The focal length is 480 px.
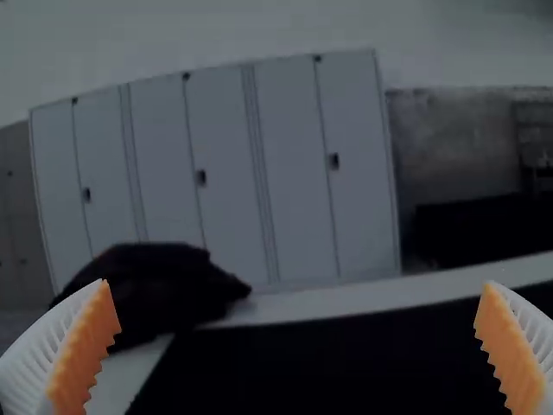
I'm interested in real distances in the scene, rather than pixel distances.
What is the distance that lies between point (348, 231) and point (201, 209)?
1138 millimetres

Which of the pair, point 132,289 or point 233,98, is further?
point 233,98

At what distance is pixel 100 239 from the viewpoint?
3.65 meters

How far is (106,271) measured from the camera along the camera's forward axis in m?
0.92

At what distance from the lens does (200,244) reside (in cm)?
365.9

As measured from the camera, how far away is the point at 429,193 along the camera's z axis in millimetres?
4104

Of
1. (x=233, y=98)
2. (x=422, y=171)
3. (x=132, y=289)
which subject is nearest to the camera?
(x=132, y=289)

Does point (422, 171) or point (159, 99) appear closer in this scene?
point (159, 99)

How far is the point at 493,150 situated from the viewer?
4.05 m

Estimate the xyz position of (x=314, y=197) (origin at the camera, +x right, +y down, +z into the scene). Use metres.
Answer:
(0.100, -0.138, 3.584)

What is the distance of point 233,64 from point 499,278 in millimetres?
2871

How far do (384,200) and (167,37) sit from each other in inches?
89.59

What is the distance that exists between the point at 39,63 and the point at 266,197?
8.459 feet

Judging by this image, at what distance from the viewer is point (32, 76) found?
363.7cm

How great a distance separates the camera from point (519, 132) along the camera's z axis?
13.056 feet

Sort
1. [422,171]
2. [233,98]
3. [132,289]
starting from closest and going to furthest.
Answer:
[132,289]
[233,98]
[422,171]

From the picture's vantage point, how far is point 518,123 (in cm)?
396.3

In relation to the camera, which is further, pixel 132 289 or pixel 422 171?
pixel 422 171

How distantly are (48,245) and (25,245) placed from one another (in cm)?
29.8

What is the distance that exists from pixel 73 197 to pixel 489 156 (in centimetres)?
369.4

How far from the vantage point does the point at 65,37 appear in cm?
360.8

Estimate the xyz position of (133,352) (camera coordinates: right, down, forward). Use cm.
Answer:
(-32.7, 26.5, 84.1)

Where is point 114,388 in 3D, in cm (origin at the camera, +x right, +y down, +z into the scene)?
(-30.8, 28.4, 68.1)
